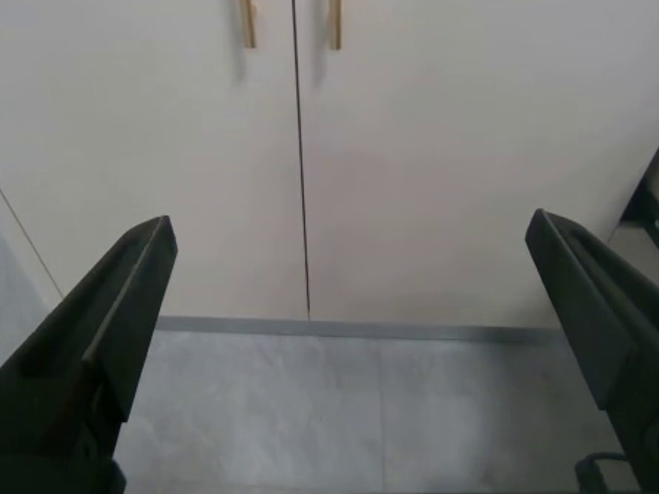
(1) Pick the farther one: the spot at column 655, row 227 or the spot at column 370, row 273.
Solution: the spot at column 370, row 273
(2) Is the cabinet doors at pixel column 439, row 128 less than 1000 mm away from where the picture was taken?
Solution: yep
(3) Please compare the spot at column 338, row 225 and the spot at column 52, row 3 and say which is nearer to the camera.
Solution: the spot at column 52, row 3
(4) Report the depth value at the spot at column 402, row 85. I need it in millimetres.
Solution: 508 mm
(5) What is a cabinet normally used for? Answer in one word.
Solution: Storage
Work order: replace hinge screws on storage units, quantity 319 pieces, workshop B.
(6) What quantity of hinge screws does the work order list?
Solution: 319 pieces
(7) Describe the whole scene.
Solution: Two pale, plain cupboard doors with slim gold-coloured handles stand closed side by side above a grey floor. The dark jaws of a gripper reach in from the left and right edges of the photo.
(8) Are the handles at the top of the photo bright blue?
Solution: No, the handles are a gold or brass colour.
